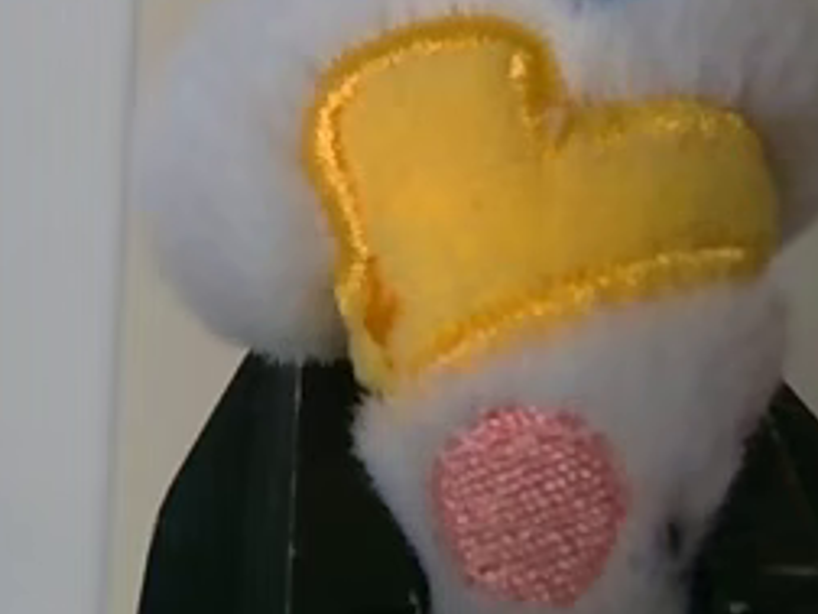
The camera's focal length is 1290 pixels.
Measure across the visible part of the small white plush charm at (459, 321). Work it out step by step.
Physical size ≈ 3.6 cm
Edge pixels: (154, 240), (765, 402)
Size in pixels = √((765 - 154)² + (402 - 240)²) = 632 px
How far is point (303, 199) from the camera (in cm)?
6.9
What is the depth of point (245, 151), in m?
0.071
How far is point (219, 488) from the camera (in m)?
0.068
